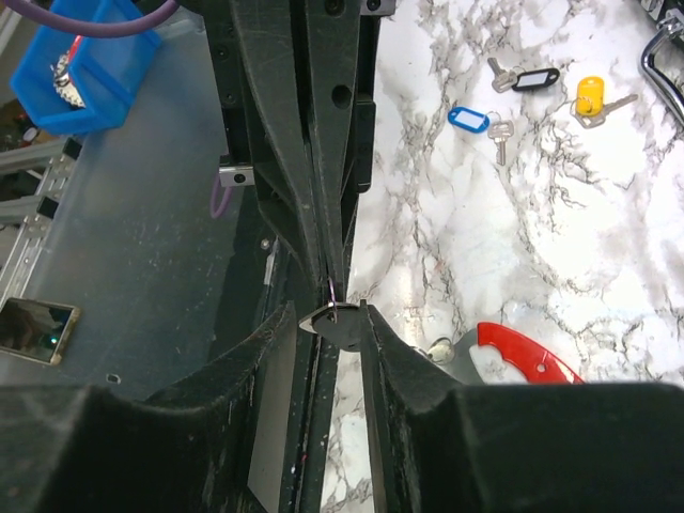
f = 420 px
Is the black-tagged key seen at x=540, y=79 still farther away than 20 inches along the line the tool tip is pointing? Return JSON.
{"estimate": false}
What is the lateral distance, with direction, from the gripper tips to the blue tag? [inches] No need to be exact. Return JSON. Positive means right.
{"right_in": 5}
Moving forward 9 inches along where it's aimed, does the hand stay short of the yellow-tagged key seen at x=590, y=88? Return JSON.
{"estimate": true}
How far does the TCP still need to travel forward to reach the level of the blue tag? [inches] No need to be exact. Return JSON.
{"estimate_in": 13}
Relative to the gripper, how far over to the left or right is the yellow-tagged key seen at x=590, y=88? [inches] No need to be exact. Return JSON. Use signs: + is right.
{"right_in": 10}
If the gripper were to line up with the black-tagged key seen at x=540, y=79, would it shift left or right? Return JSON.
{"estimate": "right"}
